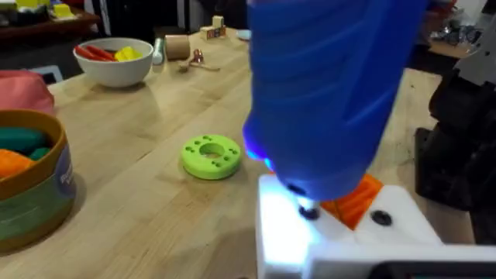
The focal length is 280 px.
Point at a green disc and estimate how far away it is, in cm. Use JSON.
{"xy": [211, 152], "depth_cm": 44.0}
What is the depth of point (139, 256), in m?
0.298
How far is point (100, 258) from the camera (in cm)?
29.3
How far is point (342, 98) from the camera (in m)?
0.089
